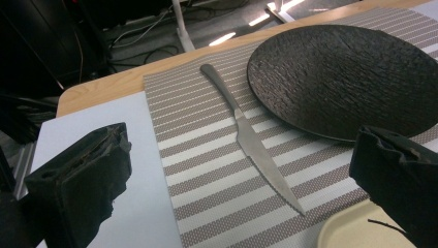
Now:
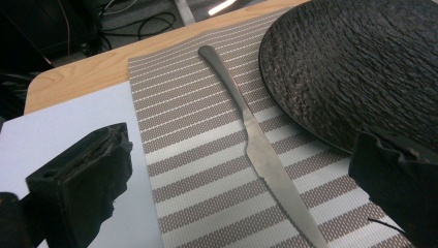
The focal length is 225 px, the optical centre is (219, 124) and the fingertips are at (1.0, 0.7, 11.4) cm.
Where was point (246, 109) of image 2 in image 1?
[237, 108]
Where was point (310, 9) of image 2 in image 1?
[287, 37]
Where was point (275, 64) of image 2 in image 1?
[260, 76]
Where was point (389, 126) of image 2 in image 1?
[345, 117]
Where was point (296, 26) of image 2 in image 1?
[277, 48]
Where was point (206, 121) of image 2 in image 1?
[206, 118]
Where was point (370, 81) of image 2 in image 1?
[332, 87]
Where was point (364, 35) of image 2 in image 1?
[329, 55]
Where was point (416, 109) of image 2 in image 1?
[365, 105]
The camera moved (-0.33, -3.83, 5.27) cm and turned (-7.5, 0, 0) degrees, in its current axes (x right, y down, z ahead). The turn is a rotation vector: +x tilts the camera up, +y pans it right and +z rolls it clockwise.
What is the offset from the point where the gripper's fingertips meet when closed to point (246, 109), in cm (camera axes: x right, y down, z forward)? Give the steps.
In image 1: (237, 108)
Lens distortion: small
Corrected for the turn = (237, 108) rotated by (7.5, 0, 0) degrees = (237, 78)
Disparity in y = 78 - 109 = -31 px
Pixels from centre = 78 - 124 = -46 px
Depth = (focal length * move down - pixels from centre * move ahead) / disparity = (225 * (-3.83) - (-46) * 5.27) / (-31) = (-861.75 - (-242.42)) / (-31) = -619.33 / (-31) = 20.0 cm
Right of the camera = (x - centre x) * depth / focal length = (246 - 219) * 20.0 / 225 = 2.4 cm
Down from the camera = (y - centre y) * depth / focal length = (109 - 124) * 20.0 / 225 = -1.3 cm
From the fingertips = (right, down, depth) - fingertips = (2.4, -1.3, 20.0) - (1.0, 0.7, 11.4) = (1.4, -2.0, 8.6) cm
Between the fingers? no
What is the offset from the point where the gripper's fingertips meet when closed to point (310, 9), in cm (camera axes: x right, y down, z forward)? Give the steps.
In image 1: (287, 37)
Lens distortion: small
Corrected for the turn = (287, 37) rotated by (7.5, 0, 0) degrees = (291, 1)
Disparity in x = 291 - 310 = -19 px
Pixels from centre = 291 - 219 = 72 px
Depth = (focal length * move right - pixels from centre * move ahead) / disparity = (225 * (-0.33) - 72 * 5.27) / (-19) = (-74.25 - 379.44) / (-19) = -453.69 / (-19) = 23.9 cm
Right of the camera ≈ 9.7 cm
Down from the camera ≈ -12.4 cm
From the fingertips = (right, down, depth) - fingertips = (9.7, -12.4, 23.9) - (1.0, 0.7, 11.4) = (8.7, -13.1, 12.5) cm
Between the fingers? no
